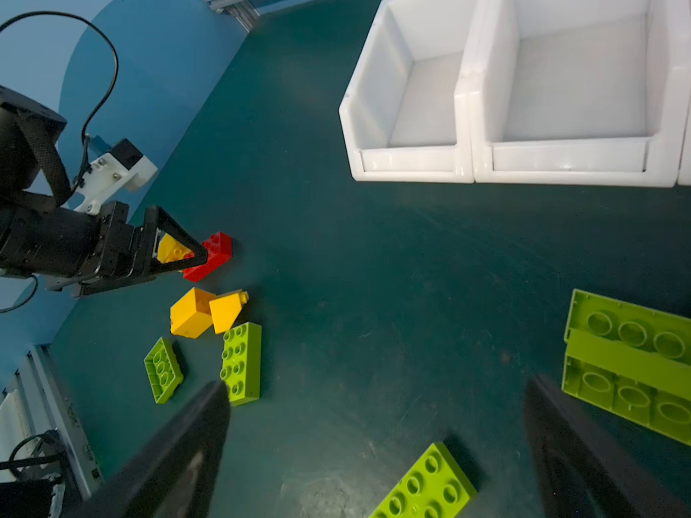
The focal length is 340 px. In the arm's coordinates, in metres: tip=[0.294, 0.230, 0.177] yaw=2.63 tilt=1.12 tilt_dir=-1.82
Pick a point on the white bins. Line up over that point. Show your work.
White bins: pixel (577, 86)
Where the gripper would land: (491, 438)
Gap right in the picture ≈ 0.124 m
Gap up in the picture ≈ 0.241 m
Picture right, in the arm's axes = (cos(yaw), sin(yaw)) = (cos(2.63), sin(2.63)) = (-0.872, 0.490)
Picture up, in the arm's axes = (-sin(yaw), cos(yaw)) = (-0.490, -0.872)
Move = gap right × picture right + gap up × picture up = 0.124 × (-0.872, 0.490) + 0.241 × (-0.490, -0.872) = (-0.226, -0.149) m
Target = tip + move = (0.294, 0.230) + (-0.226, -0.149) = (0.068, 0.081) m
Distance to move = √((-0.226)² + (-0.149)²) = 0.271 m
Lined up to begin with (within 0.02 m)? 0.271 ≥ 0.02, so no
